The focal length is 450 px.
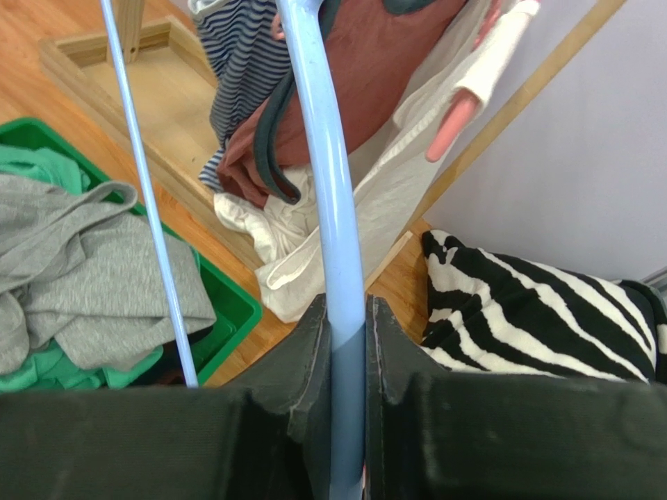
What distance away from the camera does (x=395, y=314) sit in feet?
2.315

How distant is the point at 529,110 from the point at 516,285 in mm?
269

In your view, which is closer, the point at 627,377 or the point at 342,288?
the point at 342,288

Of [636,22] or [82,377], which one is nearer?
[82,377]

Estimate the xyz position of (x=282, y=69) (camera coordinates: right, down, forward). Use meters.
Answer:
(-0.058, -0.209, 0.517)

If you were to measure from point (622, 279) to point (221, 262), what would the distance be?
637 mm

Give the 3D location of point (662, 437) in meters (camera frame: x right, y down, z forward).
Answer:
(0.023, 0.013, 0.031)

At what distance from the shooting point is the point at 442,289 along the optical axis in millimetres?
666

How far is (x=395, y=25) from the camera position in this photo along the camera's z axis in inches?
16.81

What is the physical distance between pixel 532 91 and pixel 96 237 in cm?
42.8

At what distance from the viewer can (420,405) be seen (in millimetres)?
32

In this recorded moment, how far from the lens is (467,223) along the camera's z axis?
0.815 meters

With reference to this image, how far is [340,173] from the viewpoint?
0.379ft

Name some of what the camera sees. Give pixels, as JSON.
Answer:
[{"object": "pale blue plastic hanger", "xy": [318, 157]}]

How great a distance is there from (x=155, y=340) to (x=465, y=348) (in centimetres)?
34.6

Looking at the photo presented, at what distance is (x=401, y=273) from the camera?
0.760 metres

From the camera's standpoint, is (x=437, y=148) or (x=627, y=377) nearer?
(x=437, y=148)

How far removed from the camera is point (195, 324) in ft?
1.433
